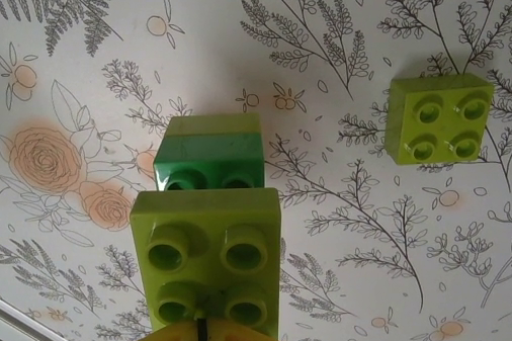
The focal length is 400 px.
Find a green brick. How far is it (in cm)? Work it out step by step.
Pixel: (208, 160)
Edge pixels: (154, 163), (263, 160)
Span in the image = √((263 − 154)² + (163 − 160)²) = 109 px
Physical span ≈ 3.0 cm
Depth = focal length × physical span / span in the image = 400 × 3.0 / 109 = 11.0 cm
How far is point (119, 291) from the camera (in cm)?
24.7
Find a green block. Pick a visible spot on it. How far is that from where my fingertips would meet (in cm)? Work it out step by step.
Where the fingertips would meet: pixel (202, 338), depth ≈ 9.3 cm
Green block: pixel (206, 243), depth ≈ 8.8 cm
Forward = object depth − fingertip depth = 8.8 − 9.3 = -0.5 cm
Right of the fingertips ≈ 0.1 cm
Down from the fingertips ≈ -2.3 cm
Total distance = √(forward² + right² + down²) = √((-0.5)² + 0.1² + (-2.3)²) = 2.4 cm
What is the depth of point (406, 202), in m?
0.195
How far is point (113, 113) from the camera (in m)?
0.188
